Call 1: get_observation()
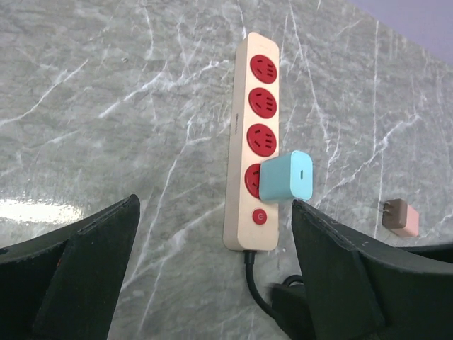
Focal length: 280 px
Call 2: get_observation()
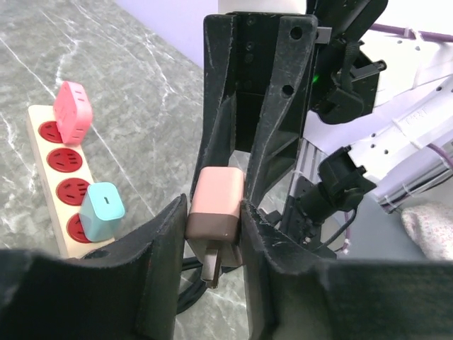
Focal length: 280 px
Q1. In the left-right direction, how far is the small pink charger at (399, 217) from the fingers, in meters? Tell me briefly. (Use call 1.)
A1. 0.243 m right, more or less.

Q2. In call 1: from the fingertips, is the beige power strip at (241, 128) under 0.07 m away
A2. nope

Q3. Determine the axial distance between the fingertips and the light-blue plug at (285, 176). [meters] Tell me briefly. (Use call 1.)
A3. Approx. 0.068 m.

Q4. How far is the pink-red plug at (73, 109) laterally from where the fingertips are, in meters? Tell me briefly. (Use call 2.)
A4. 0.165 m left, roughly.

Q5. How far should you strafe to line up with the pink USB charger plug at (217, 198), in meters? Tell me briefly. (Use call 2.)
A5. Maybe 0.002 m right.

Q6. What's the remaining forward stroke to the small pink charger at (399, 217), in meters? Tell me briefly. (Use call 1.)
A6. The small pink charger at (399, 217): 0.113 m.

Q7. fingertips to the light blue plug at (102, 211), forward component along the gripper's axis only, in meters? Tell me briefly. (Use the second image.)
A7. 0.051 m ahead.

